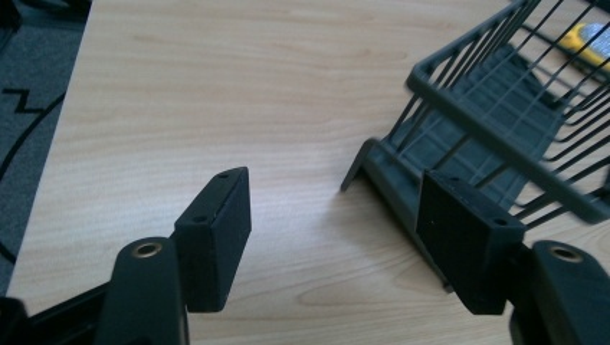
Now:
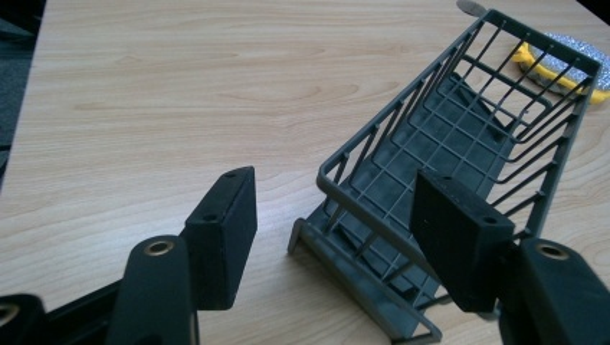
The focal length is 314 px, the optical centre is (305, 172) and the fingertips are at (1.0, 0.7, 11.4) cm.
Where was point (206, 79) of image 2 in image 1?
[260, 29]
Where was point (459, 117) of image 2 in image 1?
[515, 81]
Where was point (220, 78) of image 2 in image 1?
[273, 30]
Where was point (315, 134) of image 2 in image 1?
[365, 90]
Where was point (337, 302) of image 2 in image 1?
[391, 241]
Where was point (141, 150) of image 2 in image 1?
[197, 82]
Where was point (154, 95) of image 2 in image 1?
[210, 36]
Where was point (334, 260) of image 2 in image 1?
[398, 190]
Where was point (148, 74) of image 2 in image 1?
[204, 17]
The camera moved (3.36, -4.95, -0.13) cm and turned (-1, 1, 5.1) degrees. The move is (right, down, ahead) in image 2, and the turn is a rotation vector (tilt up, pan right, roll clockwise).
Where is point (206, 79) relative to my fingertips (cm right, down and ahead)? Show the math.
In image 1: (260, 29)
Lens distortion: small
Without the rotation = (260, 29) rotated by (1, -1, -5.1) degrees = (241, 27)
Parallax in y = 27 - 79 = -52 px
Pixels from centre = 27 - 172 = -145 px
Depth = (focal length * move down - pixels from centre * move ahead) / parallax = (314 * (-4.95) - (-145) * (-0.13)) / (-52) = (-1554.3 - 18.85) / (-52) = -1573.15 / (-52) = 30.3 cm
Right of the camera = (x - centre x) * depth / focal length = (206 - 305) * 30.3 / 314 = -9.6 cm
Down from the camera = (y - centre y) * depth / focal length = (79 - 172) * 30.3 / 314 = -9.0 cm
From the fingertips = (right, down, depth) - fingertips = (-9.6, -9.0, 30.3) - (1.0, 0.7, 11.4) = (-10.6, -9.7, 18.9) cm
Is that point where the fingertips would close? no
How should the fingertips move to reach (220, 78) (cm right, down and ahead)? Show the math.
In image 1: (273, 30)
Lens distortion: small
Without the rotation = (273, 30) rotated by (1, -1, -5.1) degrees = (254, 27)
Parallax in y = 27 - 78 = -51 px
Pixels from centre = 27 - 172 = -145 px
Depth = (focal length * move down - pixels from centre * move ahead) / parallax = (314 * (-4.95) - (-145) * (-0.13)) / (-51) = (-1554.3 - 18.85) / (-51) = -1573.15 / (-51) = 30.8 cm
Right of the camera = (x - centre x) * depth / focal length = (220 - 305) * 30.8 / 314 = -8.3 cm
Down from the camera = (y - centre y) * depth / focal length = (78 - 172) * 30.8 / 314 = -9.2 cm
From the fingertips = (right, down, depth) - fingertips = (-8.3, -9.2, 30.8) - (1.0, 0.7, 11.4) = (-9.3, -9.9, 19.4) cm
Is that point where the fingertips would close? no
